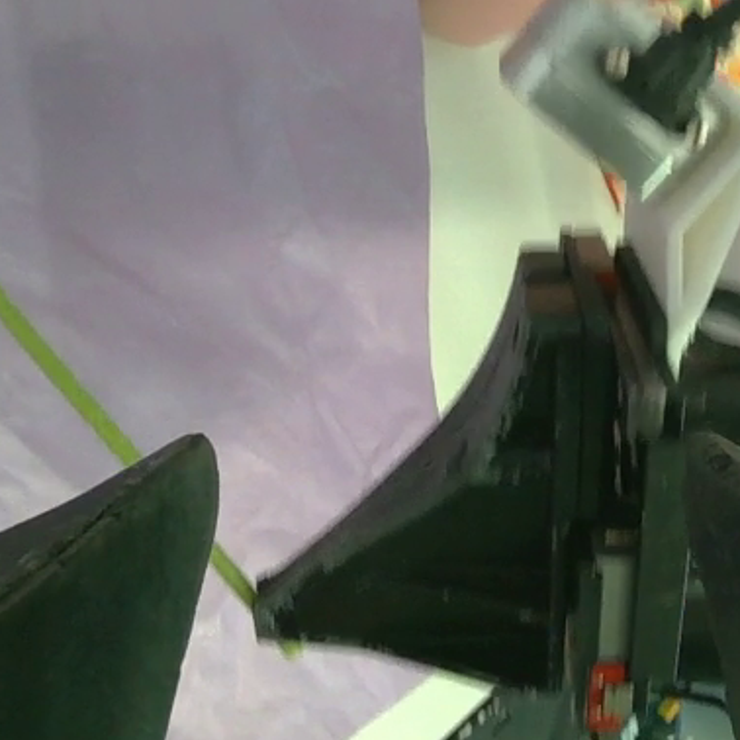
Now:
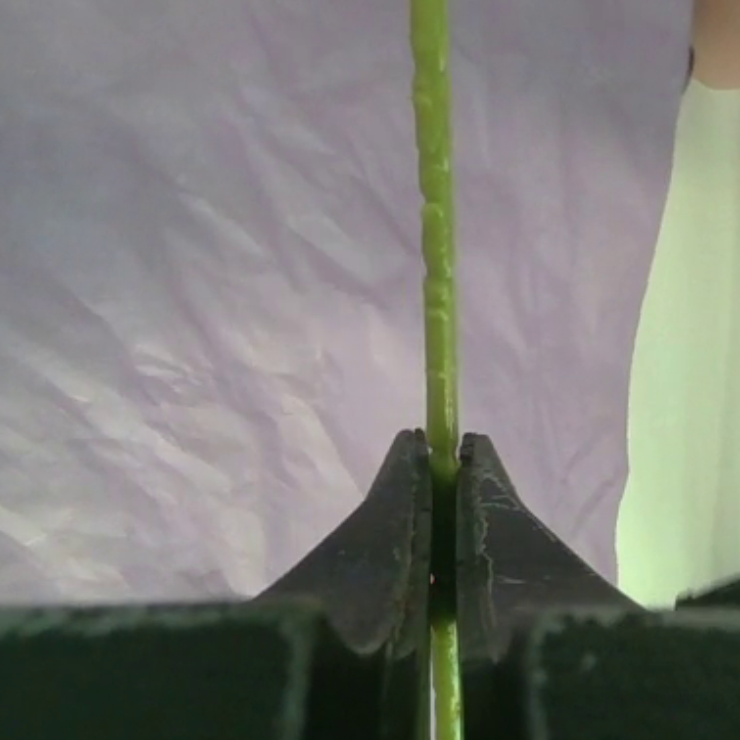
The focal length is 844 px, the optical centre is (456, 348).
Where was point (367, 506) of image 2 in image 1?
on the gripper
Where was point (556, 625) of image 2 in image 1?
on the gripper
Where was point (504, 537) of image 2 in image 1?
on the gripper
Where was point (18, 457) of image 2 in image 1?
out of view
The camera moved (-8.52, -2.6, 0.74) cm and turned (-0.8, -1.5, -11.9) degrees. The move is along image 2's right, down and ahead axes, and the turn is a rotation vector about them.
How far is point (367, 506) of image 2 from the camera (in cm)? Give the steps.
Match in image 1: it moves with the camera, so can't triangulate
Estimated depth ≈ 10.6 cm
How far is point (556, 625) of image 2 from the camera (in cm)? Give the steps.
Match in image 1: it moves with the camera, so can't triangulate
Estimated depth ≈ 3.3 cm
